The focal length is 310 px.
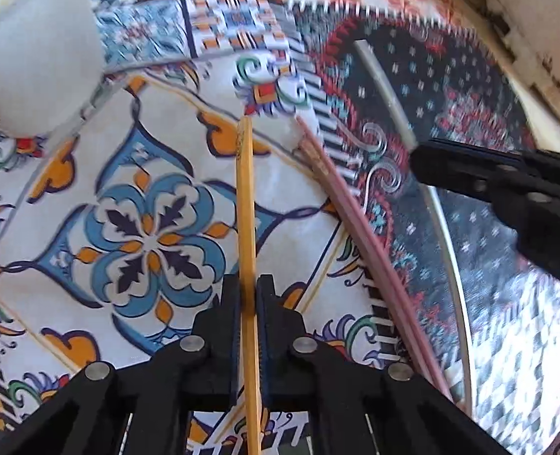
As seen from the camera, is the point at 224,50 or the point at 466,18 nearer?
the point at 224,50

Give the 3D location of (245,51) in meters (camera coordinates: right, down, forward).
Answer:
(-0.019, -0.106, 0.163)

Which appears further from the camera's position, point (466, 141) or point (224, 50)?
point (466, 141)

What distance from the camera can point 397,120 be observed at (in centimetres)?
17.6

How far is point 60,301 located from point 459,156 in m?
0.185

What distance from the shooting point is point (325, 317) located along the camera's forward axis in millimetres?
140

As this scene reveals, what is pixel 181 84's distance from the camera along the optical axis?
5.87 inches

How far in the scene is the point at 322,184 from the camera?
0.155 metres

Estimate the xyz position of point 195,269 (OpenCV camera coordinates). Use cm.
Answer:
(-3.7, 1.9, 13.2)

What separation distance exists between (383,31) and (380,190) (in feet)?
0.468

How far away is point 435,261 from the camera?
16.2 centimetres

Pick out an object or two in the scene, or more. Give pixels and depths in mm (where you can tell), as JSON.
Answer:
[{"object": "white box", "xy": [558, 15]}, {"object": "white stick", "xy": [385, 90], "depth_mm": 181}, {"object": "white cup", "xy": [24, 51], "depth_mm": 73}, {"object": "yellow chopstick", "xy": [246, 195]}]

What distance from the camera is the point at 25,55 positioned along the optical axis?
0.249ft

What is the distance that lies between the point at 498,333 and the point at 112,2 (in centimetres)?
36.0

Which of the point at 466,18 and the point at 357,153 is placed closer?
the point at 357,153

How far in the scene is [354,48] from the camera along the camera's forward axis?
0.608 feet

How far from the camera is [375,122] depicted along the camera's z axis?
0.567ft

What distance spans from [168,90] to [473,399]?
0.269m
